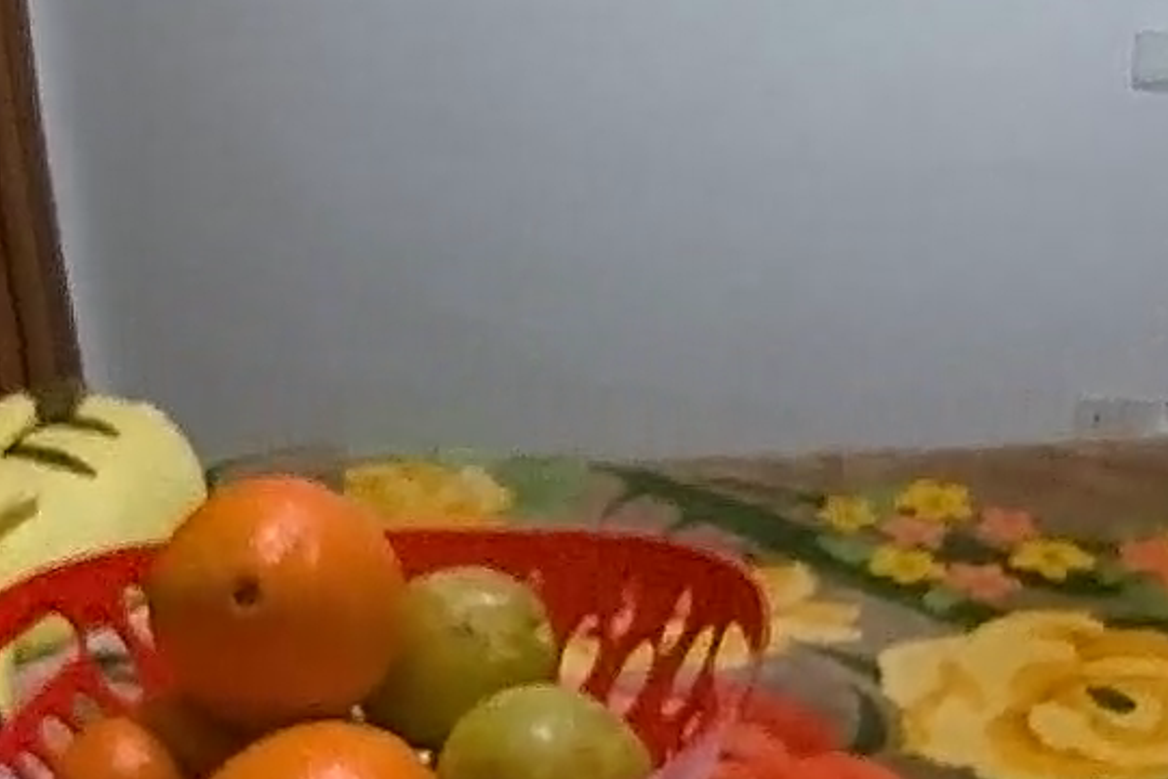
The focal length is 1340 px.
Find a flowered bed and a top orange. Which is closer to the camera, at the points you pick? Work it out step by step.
Flowered bed: pixel (1123, 645), depth ≈ 105.1 cm
Top orange: pixel (277, 596), depth ≈ 35.6 cm
Comparison: 35.6 < 105.1
Closer to the camera: top orange
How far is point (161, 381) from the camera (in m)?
2.452
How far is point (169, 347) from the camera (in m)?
2.412
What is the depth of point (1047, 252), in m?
1.970
